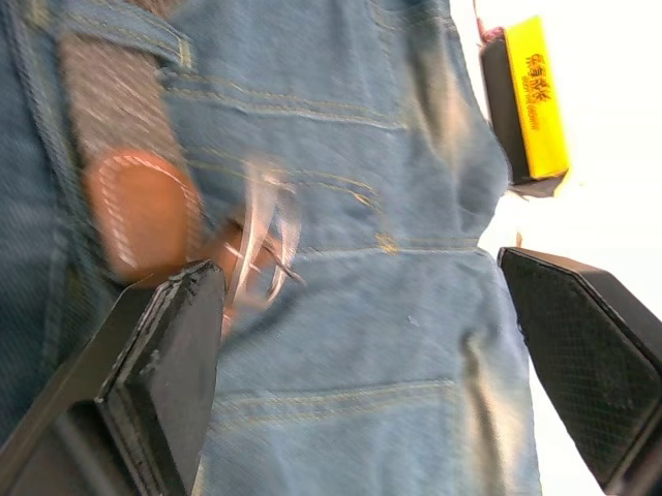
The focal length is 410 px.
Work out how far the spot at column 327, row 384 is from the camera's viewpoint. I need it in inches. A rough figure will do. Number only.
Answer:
7
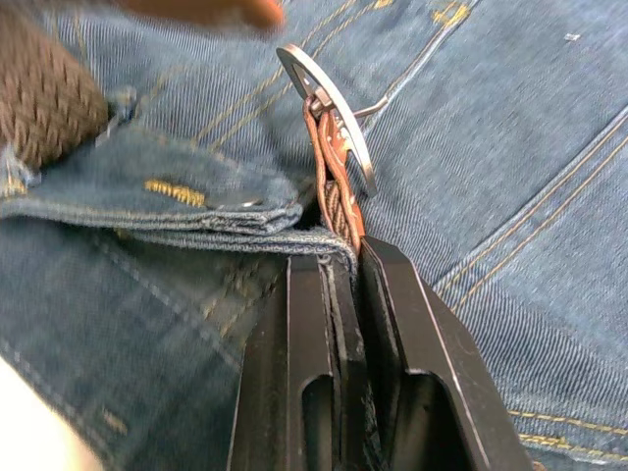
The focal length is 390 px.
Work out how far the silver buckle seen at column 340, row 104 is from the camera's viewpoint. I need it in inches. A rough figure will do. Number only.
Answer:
4
